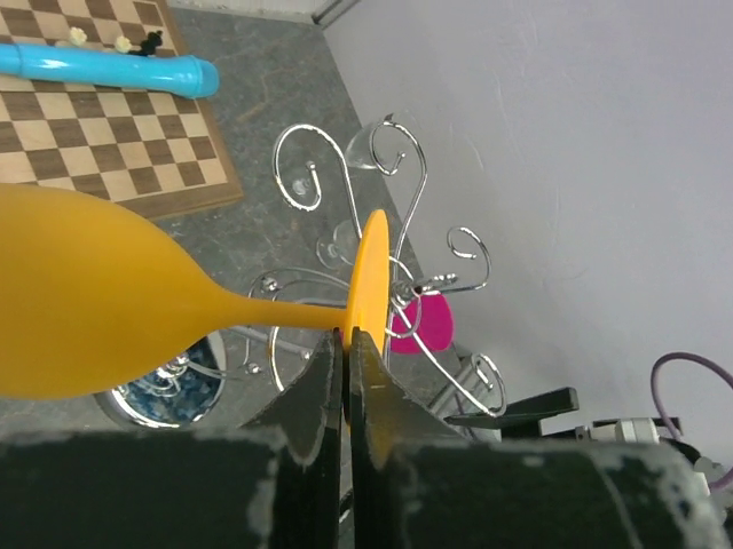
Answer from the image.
distance camera the point at (732,279)
Roughly is fine. ~738 millimeters.
Quick one: depth of the point at (550,303)? Roughly is fine. ~895 millimeters.
Ranking the point at (653,134) and the point at (541,231) by distance from the camera, which comes out farther? The point at (541,231).
What's farther from the viewpoint: the point at (683,431) or the point at (180,416)? The point at (683,431).
